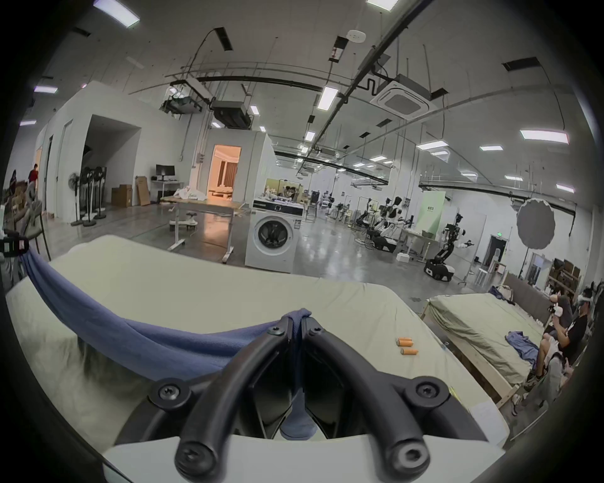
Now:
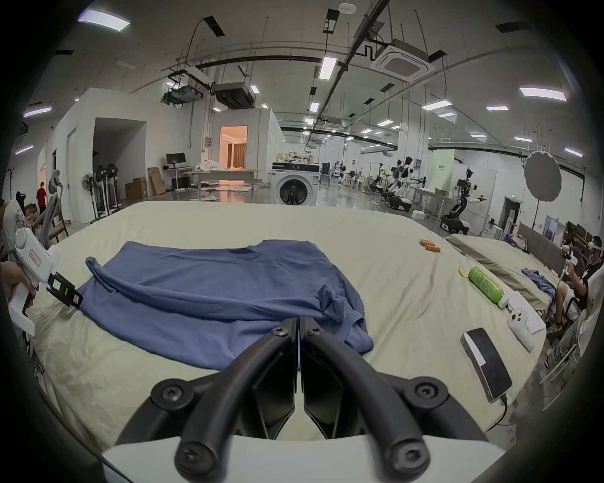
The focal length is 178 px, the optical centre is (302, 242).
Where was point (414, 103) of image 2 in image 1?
[409, 141]
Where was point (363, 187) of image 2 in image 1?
[349, 221]
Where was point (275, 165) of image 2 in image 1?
[256, 203]
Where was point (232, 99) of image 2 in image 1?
[230, 118]
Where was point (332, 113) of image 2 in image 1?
[327, 144]
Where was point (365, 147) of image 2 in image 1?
[355, 179]
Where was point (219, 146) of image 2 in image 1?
[210, 164]
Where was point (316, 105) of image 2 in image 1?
[312, 134]
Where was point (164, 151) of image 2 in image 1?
[154, 161]
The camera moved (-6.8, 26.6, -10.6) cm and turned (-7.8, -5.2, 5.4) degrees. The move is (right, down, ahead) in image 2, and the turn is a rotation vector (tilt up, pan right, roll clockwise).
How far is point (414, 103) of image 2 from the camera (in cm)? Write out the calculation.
Same point in image 1: (409, 141)
Lens distortion: too large to triangulate
Depth: about 466.7 cm
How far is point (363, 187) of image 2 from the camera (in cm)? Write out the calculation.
Same point in image 1: (349, 221)
Lens distortion: small
Without the rotation = (349, 221) rotated by (7.8, 5.2, -5.4) degrees = (365, 189)
Shift in x = 365 - 363 = 2 px, too small to triangulate
Depth: about 727.4 cm
